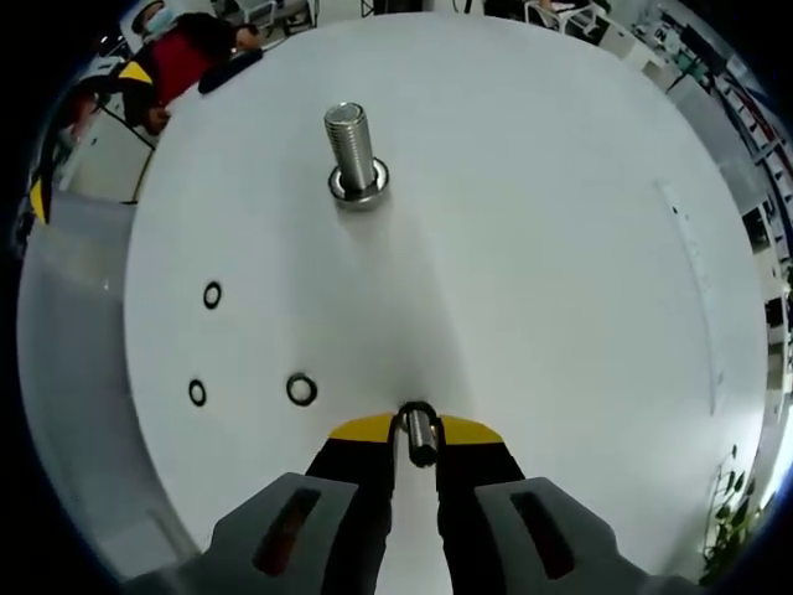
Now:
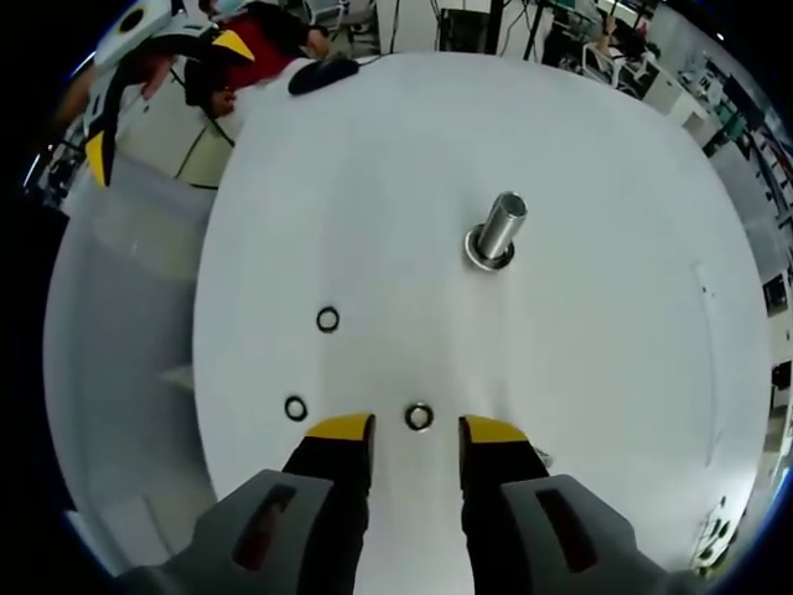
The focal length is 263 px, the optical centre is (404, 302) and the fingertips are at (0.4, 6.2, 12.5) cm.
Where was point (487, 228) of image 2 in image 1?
[339, 156]
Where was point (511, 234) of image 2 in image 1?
[366, 152]
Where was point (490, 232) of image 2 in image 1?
[343, 159]
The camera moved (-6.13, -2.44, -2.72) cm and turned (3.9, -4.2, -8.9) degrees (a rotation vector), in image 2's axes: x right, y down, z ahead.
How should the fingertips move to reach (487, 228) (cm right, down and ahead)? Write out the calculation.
In image 1: (339, 156)
Lens distortion: too large to triangulate
Estimated depth ≈ 14.9 cm
Right of the camera ≈ 5.0 cm
Down from the camera ≈ -4.5 cm
From the fingertips = (right, down, depth) − fingertips = (5.0, -4.5, 14.9) − (0.4, 6.2, 12.5) = (4.6, -10.7, 2.4) cm
Is that point where the fingertips would close? no
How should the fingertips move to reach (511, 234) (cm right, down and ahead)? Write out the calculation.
In image 1: (366, 152)
Lens distortion: too large to triangulate
Estimated depth ≈ 14.1 cm
Right of the camera ≈ 6.2 cm
Down from the camera ≈ -4.0 cm
From the fingertips = (right, down, depth) − fingertips = (6.2, -4.0, 14.1) − (0.4, 6.2, 12.5) = (5.8, -10.2, 1.6) cm
Is that point where the fingertips would close? no
